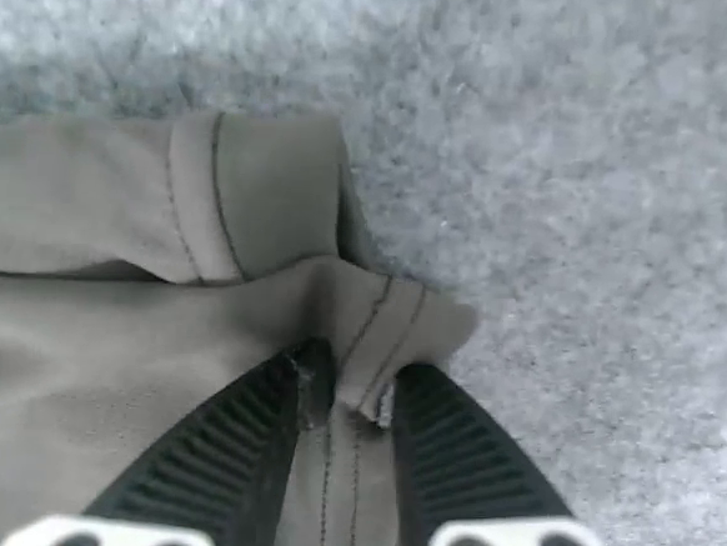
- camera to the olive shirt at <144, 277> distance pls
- 4.7 inches
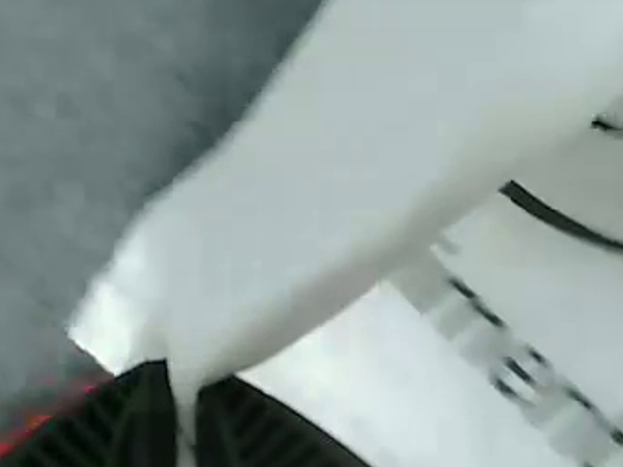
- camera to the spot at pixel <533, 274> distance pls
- 7.5 inches
